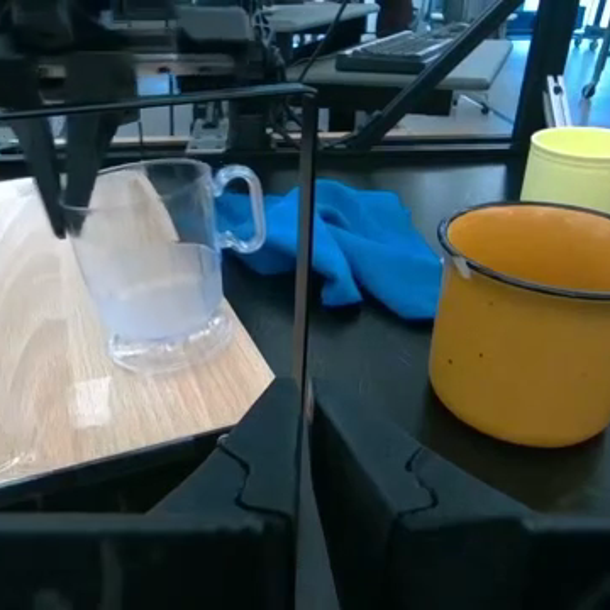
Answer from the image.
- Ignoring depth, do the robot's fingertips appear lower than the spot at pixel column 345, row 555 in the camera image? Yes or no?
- No.
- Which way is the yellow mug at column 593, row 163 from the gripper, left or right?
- Right.
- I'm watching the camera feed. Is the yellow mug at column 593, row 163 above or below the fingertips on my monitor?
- Above.
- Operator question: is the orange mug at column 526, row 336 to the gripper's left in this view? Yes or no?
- No.
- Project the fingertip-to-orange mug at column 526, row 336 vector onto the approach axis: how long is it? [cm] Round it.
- 14 cm.
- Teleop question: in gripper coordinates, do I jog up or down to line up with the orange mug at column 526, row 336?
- Down.
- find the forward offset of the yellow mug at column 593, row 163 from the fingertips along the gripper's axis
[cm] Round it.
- 33 cm.
